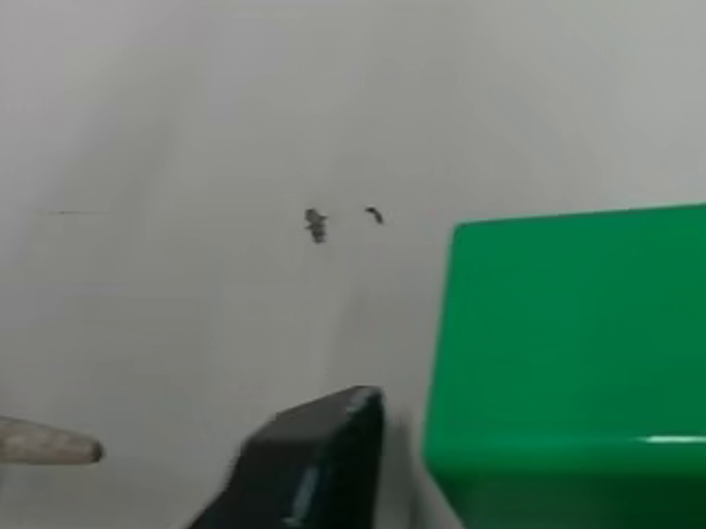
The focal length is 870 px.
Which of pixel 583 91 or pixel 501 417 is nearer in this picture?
pixel 501 417

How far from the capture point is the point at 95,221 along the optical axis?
156mm

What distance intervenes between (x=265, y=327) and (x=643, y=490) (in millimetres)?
67

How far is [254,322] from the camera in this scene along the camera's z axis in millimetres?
130

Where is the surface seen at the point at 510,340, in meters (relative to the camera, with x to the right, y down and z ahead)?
(0.016, 0.008, 0.088)

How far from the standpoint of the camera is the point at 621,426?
0.244ft

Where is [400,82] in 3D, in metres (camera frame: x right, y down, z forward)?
(0.009, -0.032, 0.155)

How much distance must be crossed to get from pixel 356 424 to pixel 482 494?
0.019m

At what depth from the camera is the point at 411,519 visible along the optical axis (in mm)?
101

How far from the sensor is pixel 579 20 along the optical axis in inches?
5.96

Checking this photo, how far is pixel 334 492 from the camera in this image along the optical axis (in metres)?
0.084

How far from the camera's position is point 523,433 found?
0.078 m

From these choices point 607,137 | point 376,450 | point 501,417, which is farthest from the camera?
point 607,137

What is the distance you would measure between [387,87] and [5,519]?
0.298ft

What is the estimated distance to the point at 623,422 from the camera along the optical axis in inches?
2.94

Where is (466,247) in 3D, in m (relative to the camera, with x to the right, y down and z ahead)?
(0.013, -0.002, 0.100)

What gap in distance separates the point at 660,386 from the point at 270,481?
0.122ft

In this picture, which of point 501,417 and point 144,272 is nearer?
point 501,417

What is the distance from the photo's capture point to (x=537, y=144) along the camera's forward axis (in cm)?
13.5

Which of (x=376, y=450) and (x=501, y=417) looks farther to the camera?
(x=376, y=450)

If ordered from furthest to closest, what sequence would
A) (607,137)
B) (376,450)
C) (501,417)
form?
(607,137) → (376,450) → (501,417)

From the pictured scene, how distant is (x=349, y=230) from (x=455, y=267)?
0.039m
